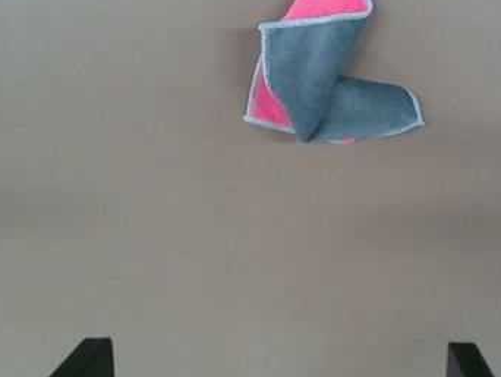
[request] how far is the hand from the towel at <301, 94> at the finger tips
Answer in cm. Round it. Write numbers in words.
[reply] Thirty-six centimetres.
